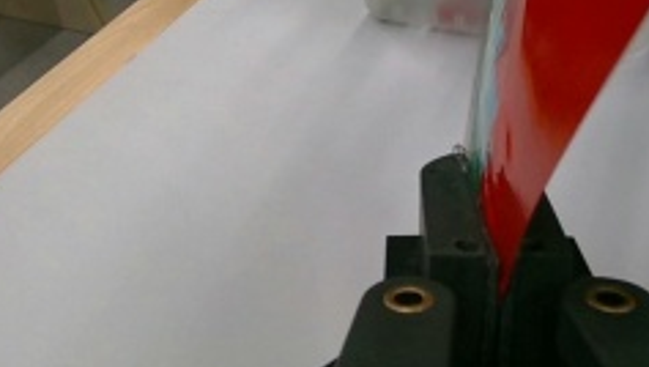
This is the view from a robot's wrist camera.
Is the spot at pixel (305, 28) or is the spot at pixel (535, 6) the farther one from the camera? The spot at pixel (305, 28)
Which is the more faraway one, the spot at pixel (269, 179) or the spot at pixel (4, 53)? The spot at pixel (4, 53)
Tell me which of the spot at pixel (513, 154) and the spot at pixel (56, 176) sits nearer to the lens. The spot at pixel (513, 154)
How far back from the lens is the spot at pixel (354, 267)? 12.3 in
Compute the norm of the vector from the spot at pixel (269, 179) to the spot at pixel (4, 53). 62.8 in
